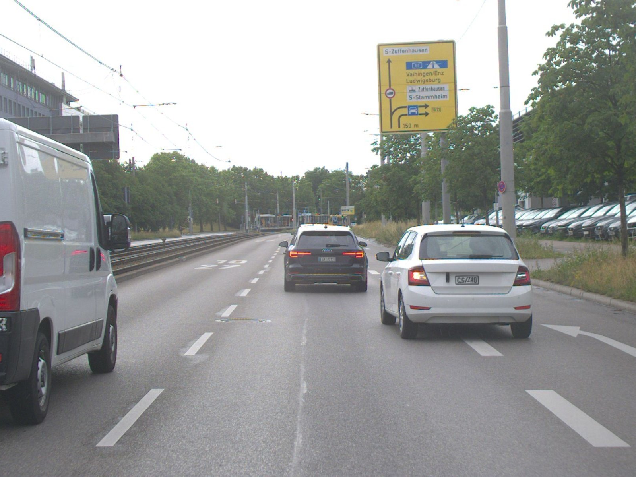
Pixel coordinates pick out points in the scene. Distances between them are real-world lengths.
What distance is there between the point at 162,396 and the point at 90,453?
283cm

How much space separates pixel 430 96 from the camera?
186 ft

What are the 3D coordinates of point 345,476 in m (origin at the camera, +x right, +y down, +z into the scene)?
(0.16, 1.41, 8.15)

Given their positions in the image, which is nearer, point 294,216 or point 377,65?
point 294,216

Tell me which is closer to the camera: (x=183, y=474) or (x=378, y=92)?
(x=183, y=474)

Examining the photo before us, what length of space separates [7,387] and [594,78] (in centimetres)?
2292

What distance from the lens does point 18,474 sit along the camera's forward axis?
8.05 meters

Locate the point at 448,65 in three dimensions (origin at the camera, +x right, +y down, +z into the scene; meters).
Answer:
(5.39, -7.11, 56.49)

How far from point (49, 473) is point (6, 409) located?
695 millimetres

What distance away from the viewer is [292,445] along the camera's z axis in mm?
9079

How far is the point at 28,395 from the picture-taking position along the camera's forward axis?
9.18 metres

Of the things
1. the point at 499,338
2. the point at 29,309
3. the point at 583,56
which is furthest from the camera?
the point at 583,56

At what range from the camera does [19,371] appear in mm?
8774

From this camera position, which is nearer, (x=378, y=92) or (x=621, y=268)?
(x=621, y=268)

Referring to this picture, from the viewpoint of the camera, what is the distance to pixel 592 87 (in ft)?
98.5

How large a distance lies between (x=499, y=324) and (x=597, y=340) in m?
1.64

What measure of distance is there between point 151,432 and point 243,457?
1103 mm

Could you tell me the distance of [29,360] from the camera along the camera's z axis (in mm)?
8973

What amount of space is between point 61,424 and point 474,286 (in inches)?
277

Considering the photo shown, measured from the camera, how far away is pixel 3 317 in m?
8.52

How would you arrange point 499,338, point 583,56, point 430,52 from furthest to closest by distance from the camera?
point 430,52 > point 583,56 > point 499,338

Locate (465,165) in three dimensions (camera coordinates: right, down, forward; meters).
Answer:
(5.84, -2.87, 53.86)

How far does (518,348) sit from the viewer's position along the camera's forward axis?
16140 mm
